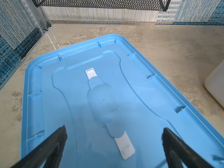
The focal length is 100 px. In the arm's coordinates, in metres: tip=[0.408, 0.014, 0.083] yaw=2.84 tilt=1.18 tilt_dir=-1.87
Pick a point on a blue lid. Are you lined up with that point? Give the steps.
Blue lid: pixel (146, 113)
Where the gripper would land if lowered vertically: (113, 145)
Error right in the picture ≈ 0.055 m
Error up in the picture ≈ 0.040 m
Picture right, in the arm's axes = (cos(yaw), sin(yaw)) = (cos(2.84), sin(2.84)) = (-0.955, 0.297)
Picture up, in the arm's axes = (-sin(yaw), cos(yaw)) = (-0.297, -0.955)
Move = error right × picture right + error up × picture up = 0.055 × (-0.955, 0.297) + 0.040 × (-0.297, -0.955) = (-0.064, -0.022) m
Goal = tip + move = (0.408, 0.014) + (-0.064, -0.022) = (0.344, -0.008) m
Length of the move = √((-0.064)² + (-0.022)²) = 0.068 m
Lined up (within 0.02 m)? 0.068 ≥ 0.02, so no
